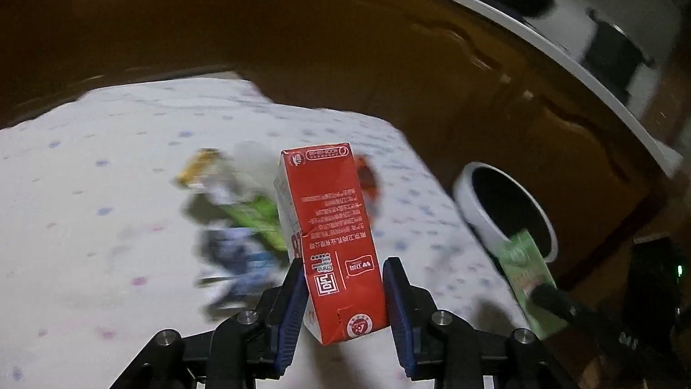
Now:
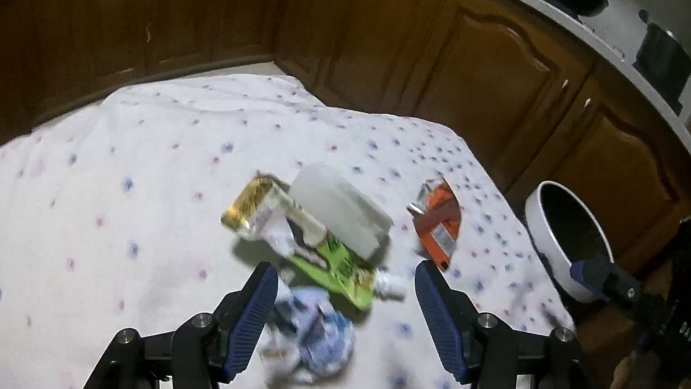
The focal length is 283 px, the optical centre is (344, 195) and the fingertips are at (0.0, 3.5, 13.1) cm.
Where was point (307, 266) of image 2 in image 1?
[240, 215]
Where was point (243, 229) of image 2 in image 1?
[189, 188]
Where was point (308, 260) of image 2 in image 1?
[241, 212]
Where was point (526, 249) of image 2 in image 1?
[454, 220]
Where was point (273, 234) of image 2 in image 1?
[215, 192]
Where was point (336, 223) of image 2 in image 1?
[265, 184]
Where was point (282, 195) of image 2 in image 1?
[224, 164]
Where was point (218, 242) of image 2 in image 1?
[173, 204]
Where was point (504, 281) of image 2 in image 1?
[429, 244]
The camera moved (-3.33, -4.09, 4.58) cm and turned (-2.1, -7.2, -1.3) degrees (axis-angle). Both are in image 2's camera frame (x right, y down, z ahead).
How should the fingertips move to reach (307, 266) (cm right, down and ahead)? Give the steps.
Match in image 1: (240, 215)
Lens distortion: small
Without the rotation = (240, 215) rotated by (2.1, 7.2, 1.3) degrees = (279, 202)
Parallax in y = 202 − 266 = -64 px
Pixels from centre = 202 − 195 = 7 px
Depth = (focal length × move down − pixels from centre × move ahead) / parallax = (283 × (-4.09) − 7 × 4.58) / (-64) = (-1157.47 − 32.06) / (-64) = -1189.53 / (-64) = 18.6 cm
Right of the camera = (x − centre x) × depth / focal length = (307 − 344) × 18.6 / 283 = -2.4 cm
Down from the camera = (y − centre y) × depth / focal length = (266 − 195) × 18.6 / 283 = 4.7 cm
From the fingertips = (right, down, depth) − fingertips = (-2.4, 4.7, 18.6) − (0.0, 3.5, 13.1) = (-2.4, 1.2, 5.5) cm
Between the fingers? no
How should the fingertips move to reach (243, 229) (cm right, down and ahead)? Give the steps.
Match in image 1: (189, 188)
Lens distortion: noticeable, but triangulation still works here
Without the rotation = (189, 188) rotated by (2.1, 7.2, 1.3) degrees = (233, 175)
Parallax in y = 175 − 229 = -54 px
Pixels from centre = 175 − 195 = -20 px
Depth = (focal length × move down − pixels from centre × move ahead) / parallax = (283 × (-4.09) − (-20) × 4.58) / (-54) = (-1157.47 − (-91.6)) / (-54) = -1065.87 / (-54) = 19.7 cm
Right of the camera ≈ -7.4 cm
Down from the camera ≈ 2.5 cm
From the fingertips = (right, down, depth) − fingertips = (-7.4, 2.5, 19.7) − (0.0, 3.5, 13.1) = (-7.4, -1.0, 6.6) cm
Between the fingers? no
